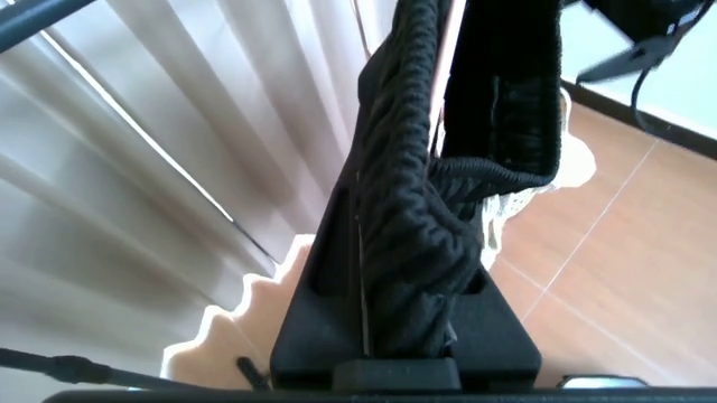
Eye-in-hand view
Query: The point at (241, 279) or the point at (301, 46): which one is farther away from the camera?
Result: the point at (241, 279)
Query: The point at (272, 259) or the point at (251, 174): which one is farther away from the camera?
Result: the point at (272, 259)
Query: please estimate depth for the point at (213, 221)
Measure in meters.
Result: around 1.115 metres
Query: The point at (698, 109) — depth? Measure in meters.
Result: around 1.276 metres
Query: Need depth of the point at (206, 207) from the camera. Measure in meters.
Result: around 1.070 metres
